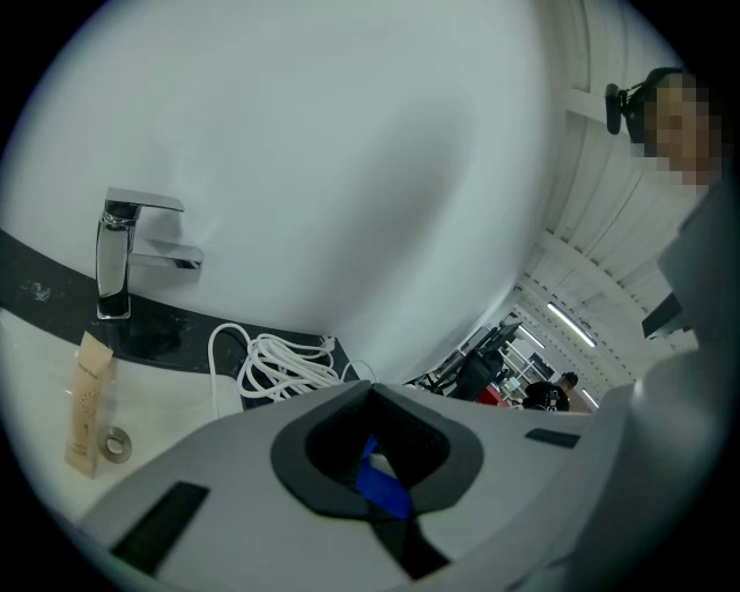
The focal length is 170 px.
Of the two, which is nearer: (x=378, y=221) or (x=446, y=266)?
(x=378, y=221)

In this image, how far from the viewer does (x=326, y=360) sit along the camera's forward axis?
0.57 m

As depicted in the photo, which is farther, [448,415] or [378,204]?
[378,204]

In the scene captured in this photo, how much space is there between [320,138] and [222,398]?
57.9 cm

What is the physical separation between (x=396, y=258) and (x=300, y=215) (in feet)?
1.24

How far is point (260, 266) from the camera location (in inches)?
15.49

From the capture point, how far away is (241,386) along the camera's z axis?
24.9 centimetres

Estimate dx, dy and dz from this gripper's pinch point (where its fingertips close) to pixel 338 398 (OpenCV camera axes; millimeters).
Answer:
(-25, 0, -28)

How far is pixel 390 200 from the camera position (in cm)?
47.7

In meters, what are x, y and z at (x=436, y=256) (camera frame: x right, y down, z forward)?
(0.310, -0.188, 0.790)

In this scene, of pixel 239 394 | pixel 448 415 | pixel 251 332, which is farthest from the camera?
pixel 251 332

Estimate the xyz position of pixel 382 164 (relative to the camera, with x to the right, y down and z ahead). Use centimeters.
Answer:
(2.8, -34.3, 39.4)

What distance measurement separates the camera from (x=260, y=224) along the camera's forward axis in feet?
1.11

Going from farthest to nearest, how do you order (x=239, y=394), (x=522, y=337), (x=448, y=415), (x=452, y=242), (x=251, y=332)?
(x=522, y=337) > (x=452, y=242) > (x=251, y=332) > (x=239, y=394) > (x=448, y=415)

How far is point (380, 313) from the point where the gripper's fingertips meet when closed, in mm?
727

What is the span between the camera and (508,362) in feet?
14.00

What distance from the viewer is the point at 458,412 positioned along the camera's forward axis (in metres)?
0.06

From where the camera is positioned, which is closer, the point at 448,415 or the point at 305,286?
the point at 448,415

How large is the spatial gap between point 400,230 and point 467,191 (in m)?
0.38

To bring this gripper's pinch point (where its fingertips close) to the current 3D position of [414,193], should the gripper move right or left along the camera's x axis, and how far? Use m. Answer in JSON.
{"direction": "right", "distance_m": 0.130}

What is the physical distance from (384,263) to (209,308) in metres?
0.56

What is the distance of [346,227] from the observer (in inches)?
18.09

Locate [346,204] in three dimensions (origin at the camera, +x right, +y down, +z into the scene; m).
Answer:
(-0.065, -0.237, 0.418)

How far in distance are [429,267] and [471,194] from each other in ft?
1.27

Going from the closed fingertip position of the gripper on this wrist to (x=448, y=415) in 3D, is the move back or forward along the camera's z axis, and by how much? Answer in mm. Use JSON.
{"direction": "back", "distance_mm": 47}

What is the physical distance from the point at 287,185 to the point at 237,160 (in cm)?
11.5

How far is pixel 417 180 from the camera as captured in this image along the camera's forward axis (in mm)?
479
